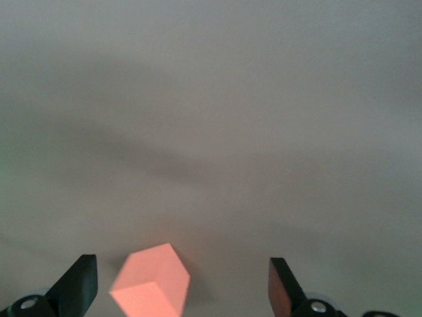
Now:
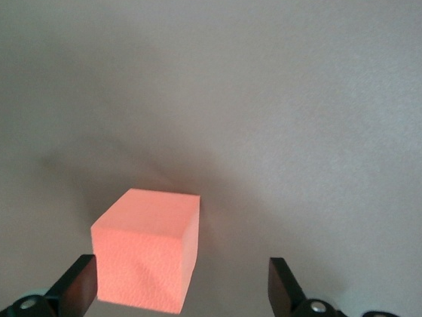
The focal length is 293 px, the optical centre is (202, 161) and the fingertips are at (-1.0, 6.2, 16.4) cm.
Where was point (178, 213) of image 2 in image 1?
[155, 261]
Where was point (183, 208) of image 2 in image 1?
[159, 255]
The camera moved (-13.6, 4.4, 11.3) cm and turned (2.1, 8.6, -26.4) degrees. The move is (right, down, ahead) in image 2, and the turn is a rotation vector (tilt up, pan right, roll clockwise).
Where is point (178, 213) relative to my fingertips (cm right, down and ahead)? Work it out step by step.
Same point in image 1: (155, 261)
Lens distortion: small
Without the rotation = (155, 261) rotated by (-2.1, -8.6, 26.4) degrees = (64, 234)
Parallax in x = 64 - 178 = -114 px
Pixels from centre = 64 - 202 = -138 px
Depth = (focal length * move right - pixels from centre * move ahead) / parallax = (293 * (-13.6) - (-138) * 11.3) / (-114) = (-3984.8 - (-1559.4)) / (-114) = -2425.4 / (-114) = 21.3 cm
Right of the camera = (x - centre x) * depth / focal length = (178 - 202) * 21.3 / 293 = -1.7 cm
Down from the camera = (y - centre y) * depth / focal length = (213 - 161) * 21.3 / 293 = 3.8 cm
From the fingertips = (right, down, depth) - fingertips = (-1.7, 3.8, 21.3) - (-1.0, 6.2, 16.4) = (-0.7, -2.4, 4.9) cm
Is that point where the fingertips would close? no
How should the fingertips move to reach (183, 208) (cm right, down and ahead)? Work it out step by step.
Same point in image 1: (159, 255)
Lens distortion: small
Without the rotation = (159, 255) rotated by (-2.1, -8.6, 26.4) degrees = (71, 230)
Parallax in x = 71 - 183 = -112 px
Pixels from centre = 71 - 202 = -131 px
Depth = (focal length * move right - pixels from centre * move ahead) / parallax = (293 * (-13.6) - (-131) * 11.3) / (-112) = (-3984.8 - (-1480.3)) / (-112) = -2504.5 / (-112) = 22.4 cm
Right of the camera = (x - centre x) * depth / focal length = (183 - 202) * 22.4 / 293 = -1.5 cm
Down from the camera = (y - centre y) * depth / focal length = (208 - 161) * 22.4 / 293 = 3.6 cm
From the fingertips = (right, down, depth) - fingertips = (-1.5, 3.6, 22.4) - (-1.0, 6.2, 16.4) = (-0.5, -2.6, 6.0) cm
Is that point where the fingertips would close? no
